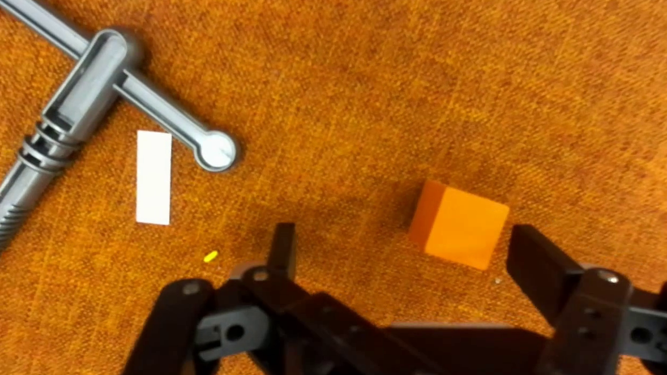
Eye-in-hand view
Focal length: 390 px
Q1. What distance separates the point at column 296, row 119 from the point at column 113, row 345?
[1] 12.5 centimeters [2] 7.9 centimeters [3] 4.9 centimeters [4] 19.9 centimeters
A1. 1

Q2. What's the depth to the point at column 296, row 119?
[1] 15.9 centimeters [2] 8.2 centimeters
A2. 1

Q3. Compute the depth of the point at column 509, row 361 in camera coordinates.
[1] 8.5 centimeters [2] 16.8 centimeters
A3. 1

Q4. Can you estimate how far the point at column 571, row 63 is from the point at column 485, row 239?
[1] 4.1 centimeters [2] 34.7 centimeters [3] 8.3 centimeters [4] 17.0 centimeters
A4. 3

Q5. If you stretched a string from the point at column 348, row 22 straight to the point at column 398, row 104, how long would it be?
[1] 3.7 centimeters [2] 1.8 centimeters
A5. 1

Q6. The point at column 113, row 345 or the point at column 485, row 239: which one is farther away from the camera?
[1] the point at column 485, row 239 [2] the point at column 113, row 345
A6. 2

